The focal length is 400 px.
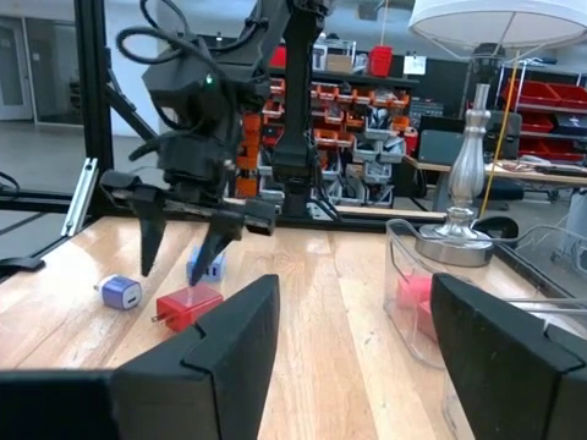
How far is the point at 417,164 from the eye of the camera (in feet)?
7.201

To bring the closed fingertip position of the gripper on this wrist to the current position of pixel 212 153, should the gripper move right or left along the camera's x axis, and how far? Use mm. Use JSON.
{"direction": "left", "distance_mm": 94}

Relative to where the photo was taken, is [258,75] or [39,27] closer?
[258,75]

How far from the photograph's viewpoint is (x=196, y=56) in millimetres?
388

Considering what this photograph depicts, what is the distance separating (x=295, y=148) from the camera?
70.8 centimetres

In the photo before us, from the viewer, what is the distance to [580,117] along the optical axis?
3.325 m

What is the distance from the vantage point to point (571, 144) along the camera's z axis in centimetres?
335.9

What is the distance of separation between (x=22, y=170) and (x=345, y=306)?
3.673 meters

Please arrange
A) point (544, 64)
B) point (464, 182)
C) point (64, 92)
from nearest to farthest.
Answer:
1. point (464, 182)
2. point (544, 64)
3. point (64, 92)

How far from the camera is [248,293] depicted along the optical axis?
0.298ft

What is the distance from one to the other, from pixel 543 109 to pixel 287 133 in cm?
349.8

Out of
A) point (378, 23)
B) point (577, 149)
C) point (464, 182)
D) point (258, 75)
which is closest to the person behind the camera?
point (258, 75)

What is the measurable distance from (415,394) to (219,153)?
29.2cm

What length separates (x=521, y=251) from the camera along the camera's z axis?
2.207 ft

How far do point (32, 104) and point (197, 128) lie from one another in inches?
229.76

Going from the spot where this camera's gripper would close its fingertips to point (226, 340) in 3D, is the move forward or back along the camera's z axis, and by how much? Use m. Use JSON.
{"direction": "back", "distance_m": 0.040}

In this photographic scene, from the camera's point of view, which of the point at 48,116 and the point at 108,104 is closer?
the point at 108,104

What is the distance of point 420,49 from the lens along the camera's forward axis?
15.359ft

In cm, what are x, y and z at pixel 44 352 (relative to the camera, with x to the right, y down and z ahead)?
(-22.8, 12.2, 37.3)

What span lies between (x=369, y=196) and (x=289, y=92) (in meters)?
1.837

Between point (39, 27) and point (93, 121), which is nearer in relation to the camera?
point (93, 121)

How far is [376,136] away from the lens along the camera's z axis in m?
2.258

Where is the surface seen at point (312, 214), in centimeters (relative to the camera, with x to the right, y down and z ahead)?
(3.8, -1.1, 77.9)

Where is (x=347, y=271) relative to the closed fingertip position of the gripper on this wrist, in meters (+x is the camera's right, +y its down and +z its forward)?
(0.065, 0.058, 0.478)

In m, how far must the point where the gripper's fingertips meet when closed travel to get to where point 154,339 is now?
0.349

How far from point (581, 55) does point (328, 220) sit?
465.3 centimetres

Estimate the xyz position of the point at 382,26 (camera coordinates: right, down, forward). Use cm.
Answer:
(105.9, -231.1, 464.2)
